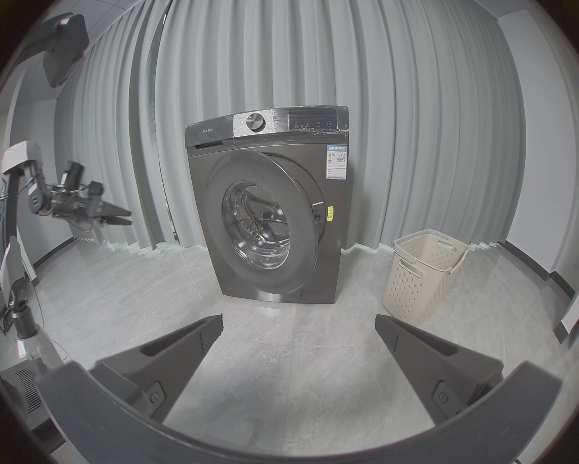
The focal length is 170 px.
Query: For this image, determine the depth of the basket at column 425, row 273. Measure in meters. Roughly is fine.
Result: 0.47 m
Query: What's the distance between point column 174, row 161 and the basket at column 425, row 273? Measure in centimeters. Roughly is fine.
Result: 167 cm
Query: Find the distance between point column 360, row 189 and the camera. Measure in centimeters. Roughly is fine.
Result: 106 cm
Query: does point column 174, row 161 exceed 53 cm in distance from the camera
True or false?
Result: True
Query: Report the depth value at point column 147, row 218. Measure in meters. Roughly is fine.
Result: 1.14 m
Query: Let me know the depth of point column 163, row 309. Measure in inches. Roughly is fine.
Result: 29 in
